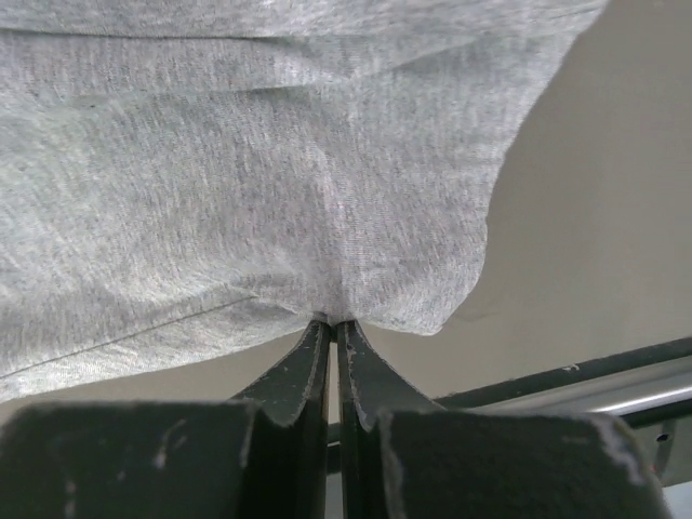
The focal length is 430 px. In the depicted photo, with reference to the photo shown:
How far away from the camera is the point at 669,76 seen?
0.14 m

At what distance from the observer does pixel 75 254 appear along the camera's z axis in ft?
0.48

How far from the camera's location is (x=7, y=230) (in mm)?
137

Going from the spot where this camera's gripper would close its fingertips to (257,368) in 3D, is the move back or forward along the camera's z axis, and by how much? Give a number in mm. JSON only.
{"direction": "forward", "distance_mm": 40}

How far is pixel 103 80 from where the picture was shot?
0.392 feet

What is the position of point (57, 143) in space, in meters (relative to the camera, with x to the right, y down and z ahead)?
(-0.088, -0.037, 0.128)

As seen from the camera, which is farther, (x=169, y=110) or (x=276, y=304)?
(x=276, y=304)

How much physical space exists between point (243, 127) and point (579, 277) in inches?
5.93

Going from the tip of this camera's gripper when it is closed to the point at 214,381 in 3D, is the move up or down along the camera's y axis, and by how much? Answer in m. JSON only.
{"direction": "down", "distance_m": 0.033}

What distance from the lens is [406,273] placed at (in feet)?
0.51

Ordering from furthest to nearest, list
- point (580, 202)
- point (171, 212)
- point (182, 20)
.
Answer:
1. point (580, 202)
2. point (171, 212)
3. point (182, 20)

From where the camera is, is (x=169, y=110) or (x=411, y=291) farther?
(x=411, y=291)

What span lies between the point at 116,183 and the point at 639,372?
26.8cm

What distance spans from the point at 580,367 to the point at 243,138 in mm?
198

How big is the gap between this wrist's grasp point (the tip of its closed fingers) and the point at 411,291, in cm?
3.1

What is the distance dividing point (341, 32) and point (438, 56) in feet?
0.10

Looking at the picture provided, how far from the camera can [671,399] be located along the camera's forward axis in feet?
0.78

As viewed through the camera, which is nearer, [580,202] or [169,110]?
[169,110]

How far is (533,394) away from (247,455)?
0.755 feet

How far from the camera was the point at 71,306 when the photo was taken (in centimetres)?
15.5

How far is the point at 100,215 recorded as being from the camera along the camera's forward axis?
0.458 feet

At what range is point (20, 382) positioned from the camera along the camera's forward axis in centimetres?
16.2

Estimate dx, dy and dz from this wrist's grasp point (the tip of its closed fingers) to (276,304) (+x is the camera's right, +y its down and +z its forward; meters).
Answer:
(-0.022, -0.005, 0.010)

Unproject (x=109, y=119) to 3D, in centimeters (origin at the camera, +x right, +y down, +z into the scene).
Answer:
(-7.1, -4.3, 12.6)

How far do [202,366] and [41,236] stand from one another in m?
0.08

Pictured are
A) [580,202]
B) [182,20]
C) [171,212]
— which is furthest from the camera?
[580,202]

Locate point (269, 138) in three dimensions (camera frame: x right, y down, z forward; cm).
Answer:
(-2.4, -3.9, 13.4)
